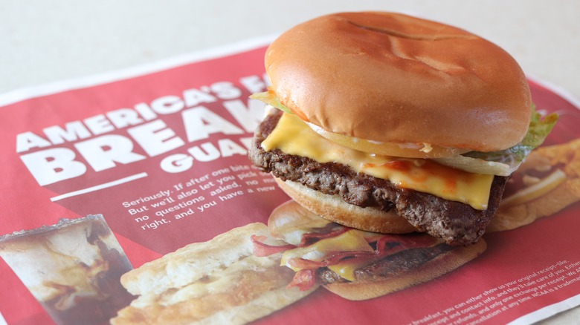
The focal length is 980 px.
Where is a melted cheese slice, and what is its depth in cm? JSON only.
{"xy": [380, 164], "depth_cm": 39.1}
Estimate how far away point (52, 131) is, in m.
0.460
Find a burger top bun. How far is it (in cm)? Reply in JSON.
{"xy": [401, 81], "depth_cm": 37.7}
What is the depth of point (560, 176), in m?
0.456
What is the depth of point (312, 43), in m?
0.398
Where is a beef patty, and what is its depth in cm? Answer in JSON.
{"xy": [378, 191], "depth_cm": 38.6}
